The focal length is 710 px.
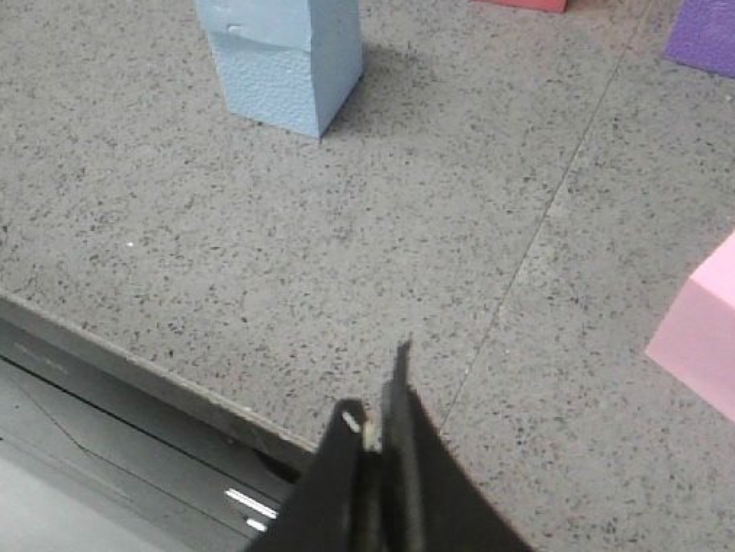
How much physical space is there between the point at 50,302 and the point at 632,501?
0.266 meters

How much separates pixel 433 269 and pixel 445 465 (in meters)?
0.252

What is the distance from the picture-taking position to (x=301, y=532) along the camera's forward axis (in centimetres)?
7.7

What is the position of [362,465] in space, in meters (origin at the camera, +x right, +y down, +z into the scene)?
(-0.001, 0.025, 0.094)

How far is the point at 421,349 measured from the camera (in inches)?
12.45

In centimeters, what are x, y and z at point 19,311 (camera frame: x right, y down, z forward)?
(-16.5, 1.7, 34.2)

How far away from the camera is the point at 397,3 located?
1.501 feet

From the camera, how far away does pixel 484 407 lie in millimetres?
300

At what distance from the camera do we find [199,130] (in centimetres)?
39.9

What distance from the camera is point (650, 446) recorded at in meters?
0.289

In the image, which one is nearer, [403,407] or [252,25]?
[403,407]

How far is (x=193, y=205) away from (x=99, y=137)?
7.9cm

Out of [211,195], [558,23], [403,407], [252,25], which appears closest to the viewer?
[403,407]

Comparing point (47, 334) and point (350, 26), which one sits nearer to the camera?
point (47, 334)

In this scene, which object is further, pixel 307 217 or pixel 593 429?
pixel 307 217

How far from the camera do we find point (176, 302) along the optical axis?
0.334m

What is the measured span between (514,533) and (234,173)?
325 millimetres

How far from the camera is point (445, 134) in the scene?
39.0 centimetres

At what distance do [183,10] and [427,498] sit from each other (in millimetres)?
445

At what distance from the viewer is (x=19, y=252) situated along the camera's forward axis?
35.4 centimetres

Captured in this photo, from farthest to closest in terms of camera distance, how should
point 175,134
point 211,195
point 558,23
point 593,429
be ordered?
point 558,23 > point 175,134 > point 211,195 > point 593,429

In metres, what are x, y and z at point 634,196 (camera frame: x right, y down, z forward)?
(0.134, -0.040, 0.361)
